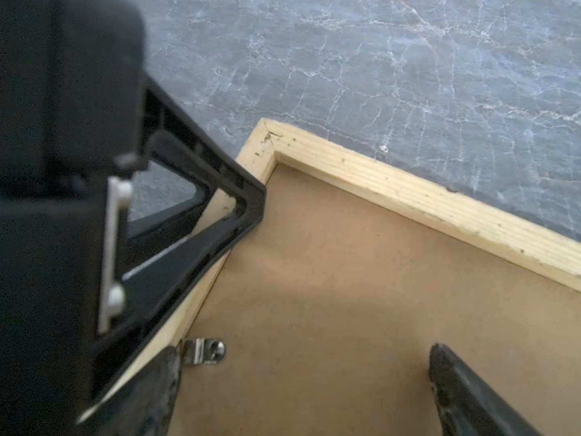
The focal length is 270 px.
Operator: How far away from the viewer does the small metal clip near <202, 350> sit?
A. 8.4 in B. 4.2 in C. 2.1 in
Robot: B
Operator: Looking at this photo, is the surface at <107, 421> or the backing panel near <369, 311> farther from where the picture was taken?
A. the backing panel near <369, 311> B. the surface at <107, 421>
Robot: A
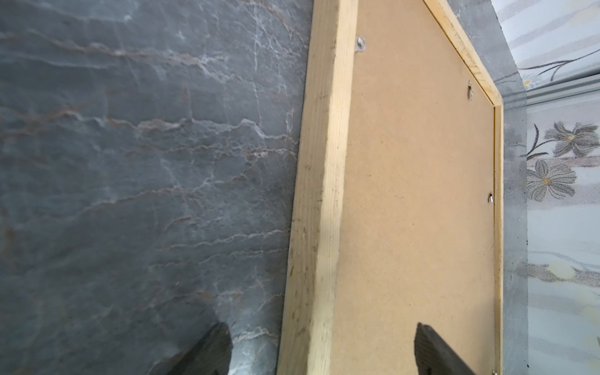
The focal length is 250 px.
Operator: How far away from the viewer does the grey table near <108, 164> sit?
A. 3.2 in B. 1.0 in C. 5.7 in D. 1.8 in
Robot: A
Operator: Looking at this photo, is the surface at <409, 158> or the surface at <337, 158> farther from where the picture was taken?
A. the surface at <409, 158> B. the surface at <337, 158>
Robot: A
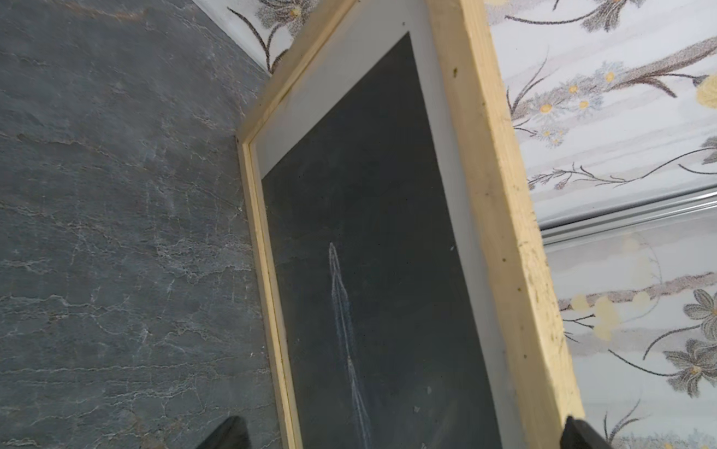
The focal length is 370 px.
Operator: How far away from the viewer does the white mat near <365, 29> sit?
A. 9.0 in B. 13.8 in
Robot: A
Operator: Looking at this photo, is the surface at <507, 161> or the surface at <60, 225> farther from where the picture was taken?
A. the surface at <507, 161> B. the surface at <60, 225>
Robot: B
